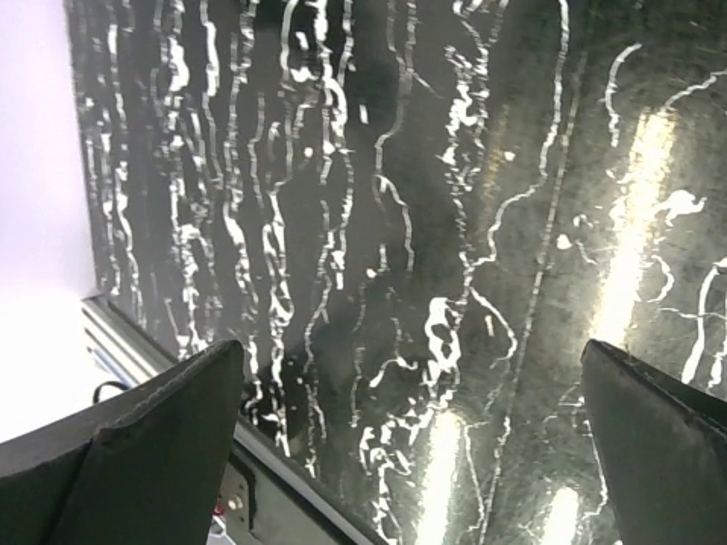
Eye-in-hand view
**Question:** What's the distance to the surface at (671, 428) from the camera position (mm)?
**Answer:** It's 93 millimeters away.

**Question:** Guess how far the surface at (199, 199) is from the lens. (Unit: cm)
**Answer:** Its depth is about 51.6 centimeters.

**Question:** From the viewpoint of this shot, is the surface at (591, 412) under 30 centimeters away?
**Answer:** Yes

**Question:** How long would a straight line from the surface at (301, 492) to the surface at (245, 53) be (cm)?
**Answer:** roughly 34.5 centimeters

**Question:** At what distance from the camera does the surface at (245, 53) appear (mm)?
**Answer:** I'd estimate 419 millimeters.

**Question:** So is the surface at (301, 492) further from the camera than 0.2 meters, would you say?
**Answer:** Yes

